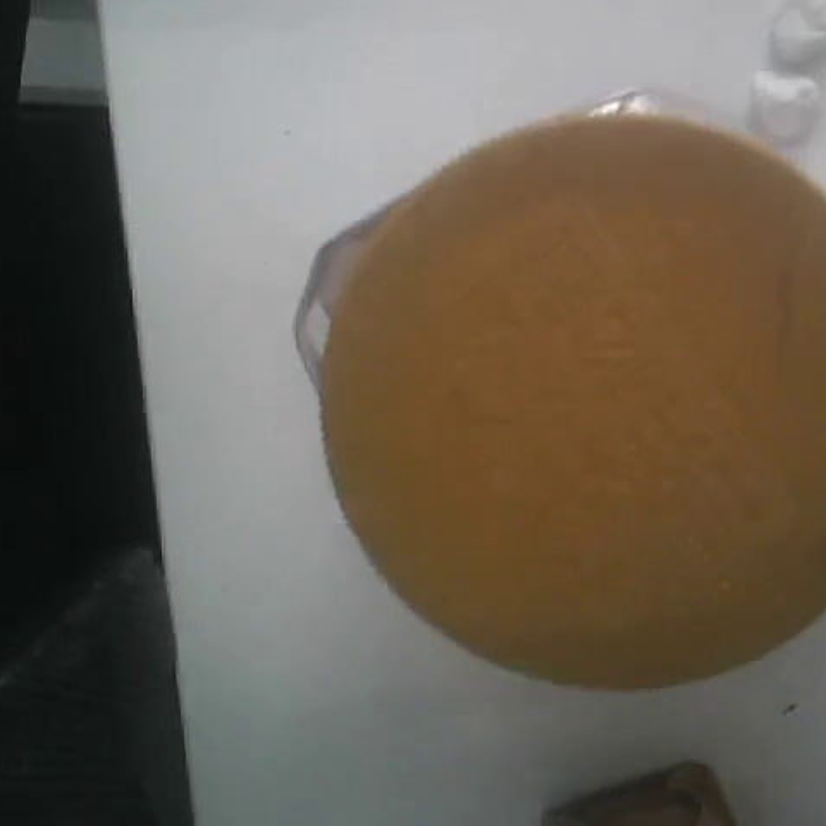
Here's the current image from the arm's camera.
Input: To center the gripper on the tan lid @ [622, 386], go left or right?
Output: Right
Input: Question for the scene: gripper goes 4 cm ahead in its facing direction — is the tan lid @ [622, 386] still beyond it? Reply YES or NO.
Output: NO
